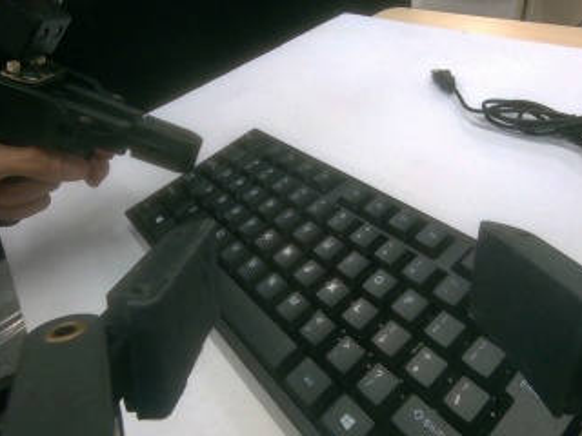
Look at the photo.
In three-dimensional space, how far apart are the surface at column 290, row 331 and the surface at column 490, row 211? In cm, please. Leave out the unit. 14.5
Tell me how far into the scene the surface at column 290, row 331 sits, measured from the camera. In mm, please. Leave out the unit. 195
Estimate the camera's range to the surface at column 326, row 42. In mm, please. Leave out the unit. 500
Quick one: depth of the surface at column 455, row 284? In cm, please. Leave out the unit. 18.3
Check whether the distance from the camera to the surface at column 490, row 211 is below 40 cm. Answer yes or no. Yes.
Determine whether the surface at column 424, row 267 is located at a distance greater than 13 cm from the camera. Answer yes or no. Yes.
